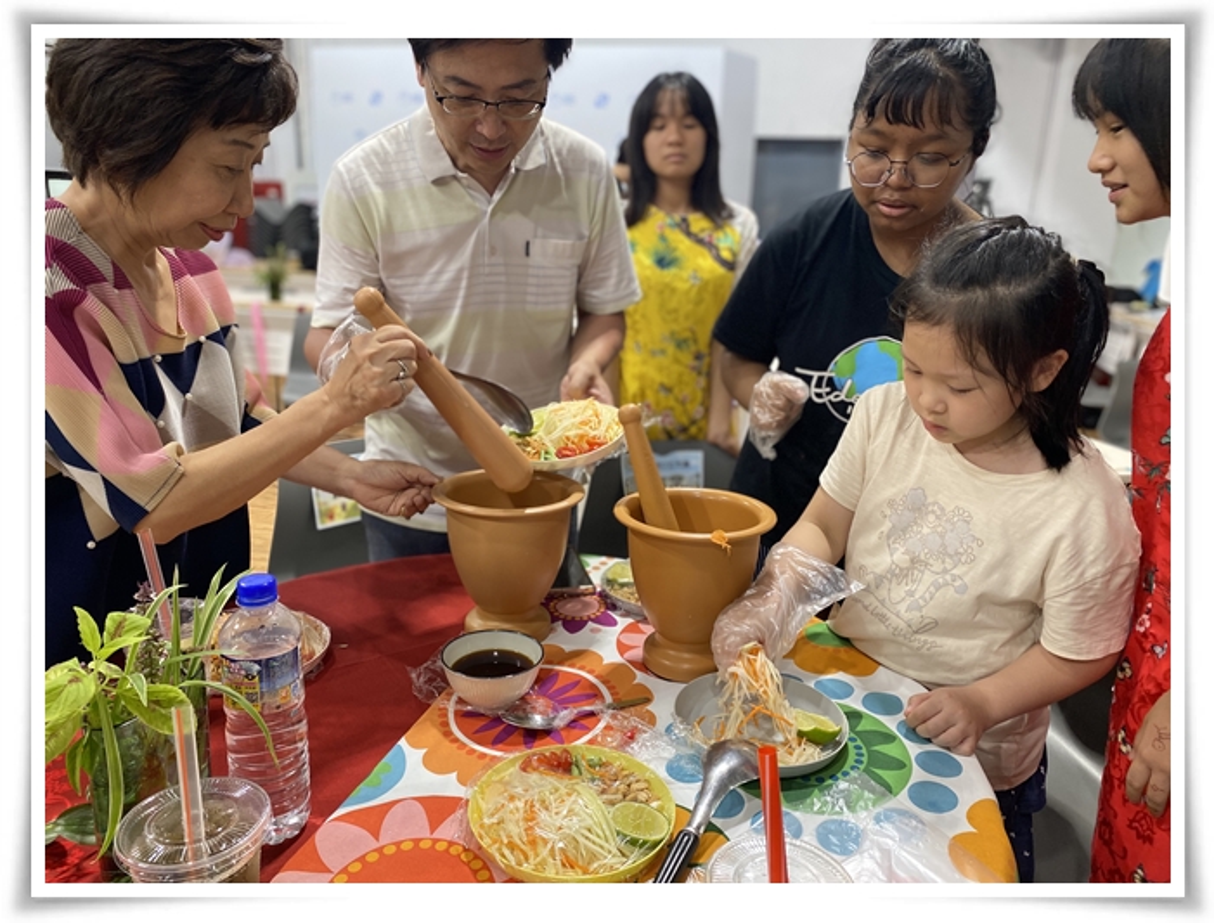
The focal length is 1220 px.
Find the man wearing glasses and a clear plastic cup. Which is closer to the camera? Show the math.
Man wearing glasses: pixel (477, 251), depth ≈ 159.4 cm
Clear plastic cup: pixel (206, 858), depth ≈ 86.7 cm
Depths: 86.7 < 159.4
Closer to the camera: clear plastic cup
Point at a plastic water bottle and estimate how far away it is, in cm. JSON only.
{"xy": [271, 695], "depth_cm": 97.0}
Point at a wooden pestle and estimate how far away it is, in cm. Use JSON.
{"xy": [456, 406], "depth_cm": 123.3}
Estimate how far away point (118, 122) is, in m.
1.040
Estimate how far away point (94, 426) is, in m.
1.034
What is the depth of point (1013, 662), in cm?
117.3
